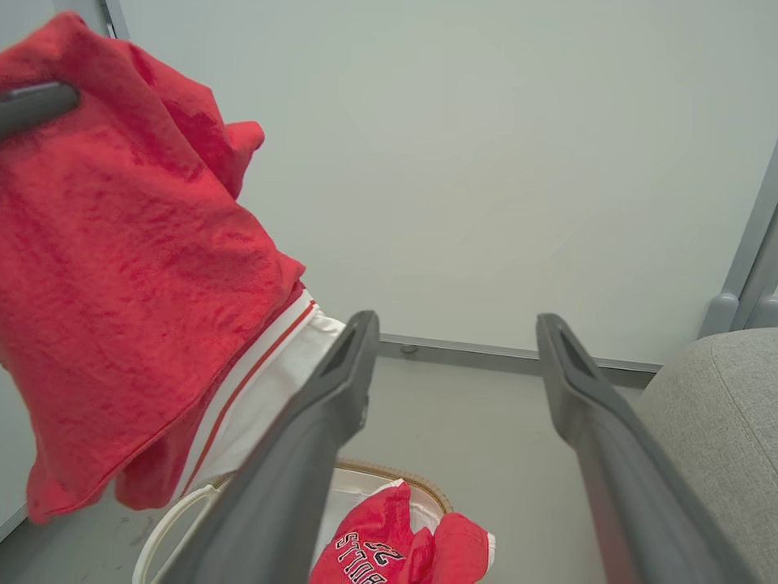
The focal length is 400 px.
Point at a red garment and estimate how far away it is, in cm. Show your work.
Position in the image: (121, 278)
Edges: (42, 28), (188, 445)
Span in the image = √((188 - 42)² + (445 - 28)²) = 442 px
Real span ≈ 20.0 cm
Distance = focal length × real span / span in the image = 400 × 20.0 / 442 = 18.1 cm
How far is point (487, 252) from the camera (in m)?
0.651
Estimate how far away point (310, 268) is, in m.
0.741
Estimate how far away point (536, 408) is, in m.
0.710
